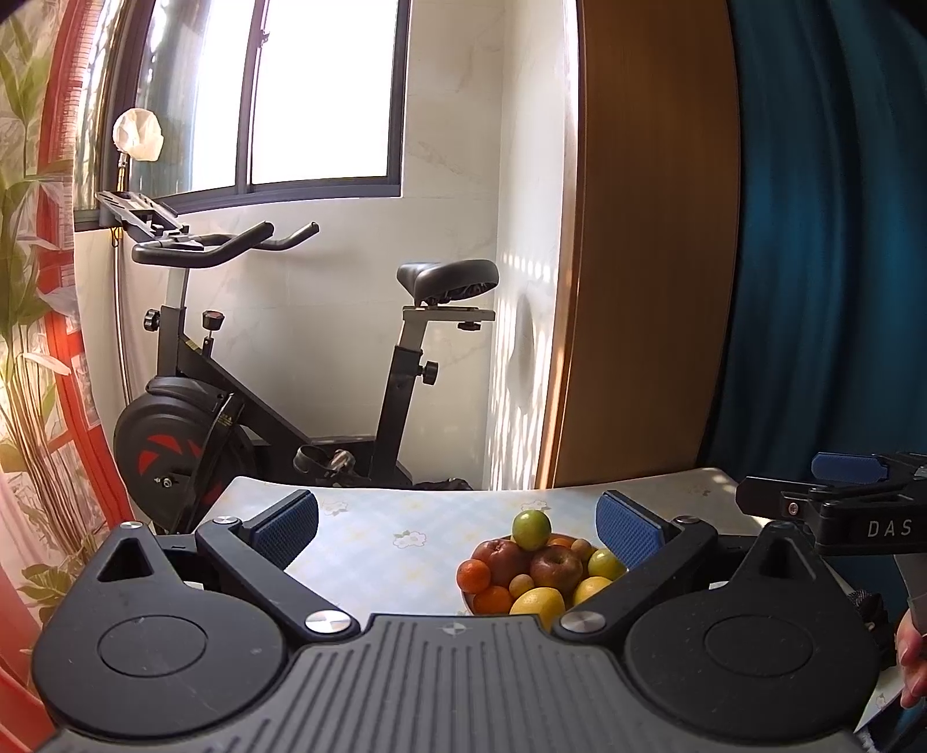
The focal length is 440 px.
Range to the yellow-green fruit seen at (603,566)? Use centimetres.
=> 44.1 cm, roughly.
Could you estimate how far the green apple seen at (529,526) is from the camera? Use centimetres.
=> Roughly 46.2 cm from the viewpoint.
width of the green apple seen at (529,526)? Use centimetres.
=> Maybe 4.4 cm.
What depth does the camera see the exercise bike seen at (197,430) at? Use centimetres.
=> Estimated at 92.0 cm.
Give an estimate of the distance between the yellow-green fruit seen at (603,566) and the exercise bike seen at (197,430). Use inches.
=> About 36.7 in, straight-line.
